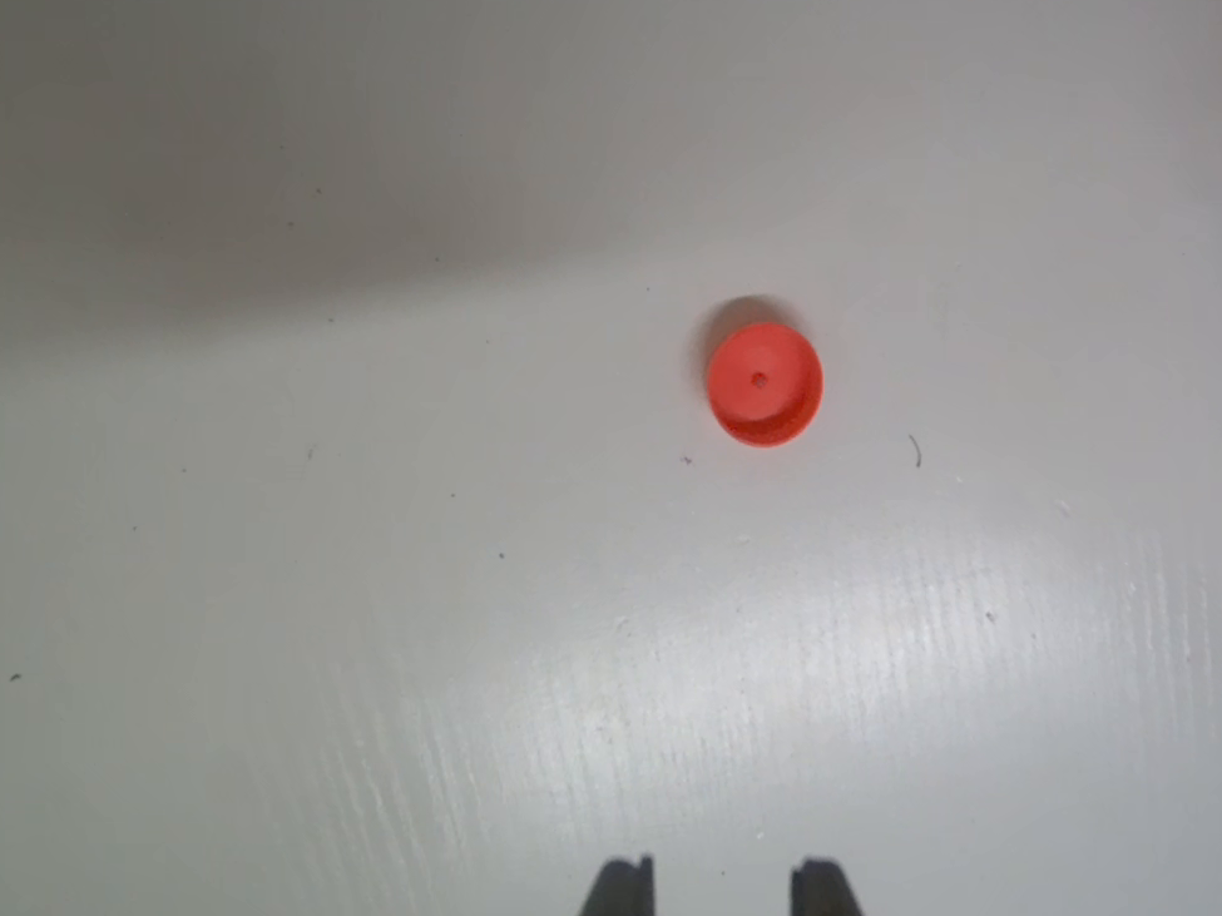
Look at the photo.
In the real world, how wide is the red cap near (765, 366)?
0.03 m.
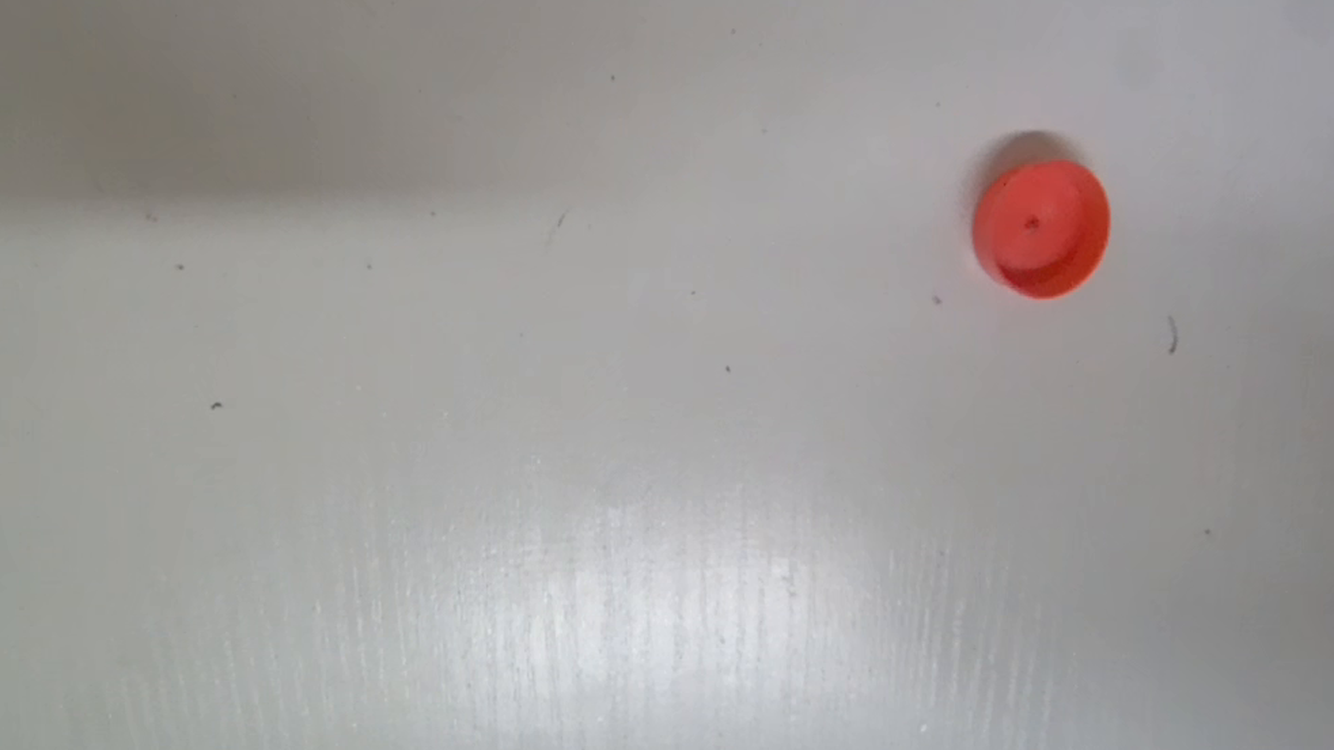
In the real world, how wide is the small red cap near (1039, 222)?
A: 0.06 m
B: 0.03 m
B
